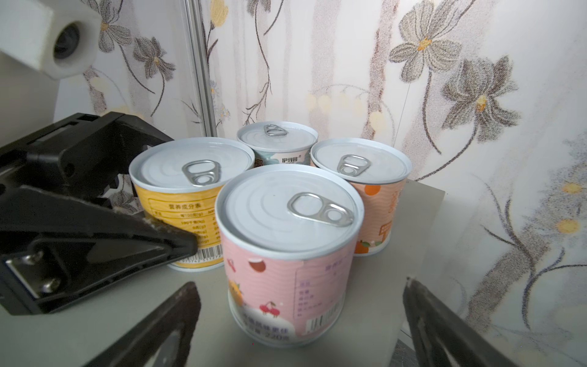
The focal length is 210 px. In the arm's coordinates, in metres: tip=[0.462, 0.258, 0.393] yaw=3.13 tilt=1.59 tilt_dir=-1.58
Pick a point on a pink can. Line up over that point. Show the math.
Pink can: pixel (290, 212)
Going straight down, the gripper lands at: (299, 294)
Gap right in the picture ~ -0.006 m
Gap up in the picture ~ 0.021 m
Picture right, in the arm's axes = (cos(yaw), sin(yaw)) = (cos(3.13), sin(3.13)) = (-1.000, 0.012)
Picture up, in the arm's axes = (-sin(yaw), cos(yaw)) = (-0.012, -1.000)
Move = gap right * picture right + gap up * picture up = -0.006 * (-1.000, 0.012) + 0.021 * (-0.012, -1.000) = (0.006, -0.021) m
Goal = tip + move = (0.462, 0.258) + (0.006, -0.021) = (0.468, 0.237) m
Length of the move = sqrt(0.006**2 + (-0.021)**2) = 0.022 m
Lined up already (within 0.02 m)? 0.022 >= 0.02, so no
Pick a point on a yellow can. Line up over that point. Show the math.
Yellow can: pixel (180, 172)
Going straight down, the gripper lands at: (299, 294)
Gap right in the picture ~ -0.078 m
Gap up in the picture ~ 0.057 m
Picture right, in the arm's axes = (cos(yaw), sin(yaw)) = (cos(3.13), sin(3.13)) = (-1.000, 0.012)
Picture up, in the arm's axes = (-sin(yaw), cos(yaw)) = (-0.012, -1.000)
Move = gap right * picture right + gap up * picture up = -0.078 * (-1.000, 0.012) + 0.057 * (-0.012, -1.000) = (0.077, -0.058) m
Goal = tip + move = (0.462, 0.258) + (0.077, -0.058) = (0.539, 0.200) m
Length of the move = sqrt(0.077**2 + (-0.058)**2) = 0.096 m
Lined up already (within 0.02 m)? 0.096 >= 0.02, so no
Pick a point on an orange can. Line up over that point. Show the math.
Orange can: pixel (371, 164)
Going straight down, the gripper lands at: (299, 294)
Gap right in the picture ~ 0.050 m
Gap up in the picture ~ 0.074 m
Picture right, in the arm's axes = (cos(yaw), sin(yaw)) = (cos(3.13), sin(3.13)) = (-1.000, 0.012)
Picture up, in the arm's axes = (-sin(yaw), cos(yaw)) = (-0.012, -1.000)
Move = gap right * picture right + gap up * picture up = 0.050 * (-1.000, 0.012) + 0.074 * (-0.012, -1.000) = (-0.051, -0.073) m
Goal = tip + move = (0.462, 0.258) + (-0.051, -0.073) = (0.411, 0.185) m
Length of the move = sqrt((-0.051)**2 + (-0.073)**2) = 0.089 m
Lined up already (within 0.02 m)? 0.089 >= 0.02, so no
